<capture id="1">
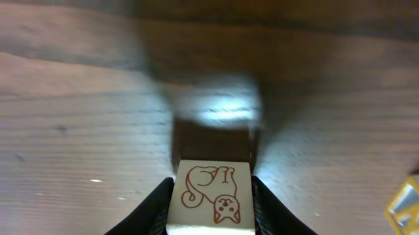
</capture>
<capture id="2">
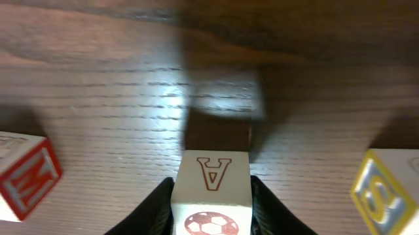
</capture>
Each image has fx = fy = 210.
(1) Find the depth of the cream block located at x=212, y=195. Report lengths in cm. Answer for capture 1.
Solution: 8.1 cm
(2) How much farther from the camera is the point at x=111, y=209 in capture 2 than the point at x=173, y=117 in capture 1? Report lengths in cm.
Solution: 5.6 cm
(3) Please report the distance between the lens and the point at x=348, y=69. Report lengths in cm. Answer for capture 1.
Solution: 6.5 cm
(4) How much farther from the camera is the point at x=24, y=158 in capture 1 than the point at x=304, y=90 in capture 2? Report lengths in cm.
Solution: 2.5 cm
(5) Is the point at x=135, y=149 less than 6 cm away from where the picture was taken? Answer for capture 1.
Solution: no
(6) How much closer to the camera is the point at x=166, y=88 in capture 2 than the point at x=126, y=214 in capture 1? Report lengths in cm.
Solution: 4.3 cm
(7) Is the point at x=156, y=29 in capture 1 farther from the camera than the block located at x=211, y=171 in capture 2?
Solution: no
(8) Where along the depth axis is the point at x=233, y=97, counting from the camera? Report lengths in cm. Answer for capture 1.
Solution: 7.4 cm
